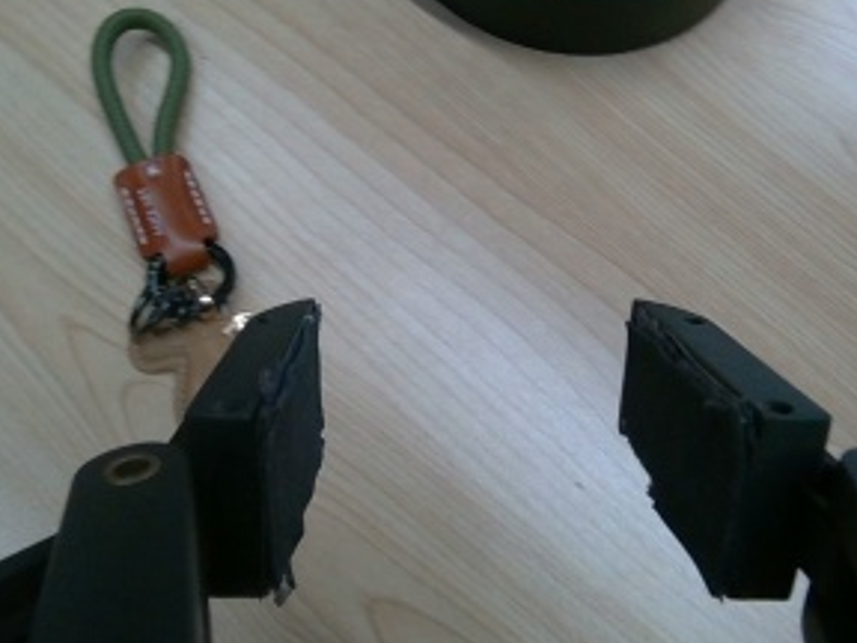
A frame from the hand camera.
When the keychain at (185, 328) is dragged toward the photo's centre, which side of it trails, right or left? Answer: Left
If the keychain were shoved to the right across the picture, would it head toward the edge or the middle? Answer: The middle
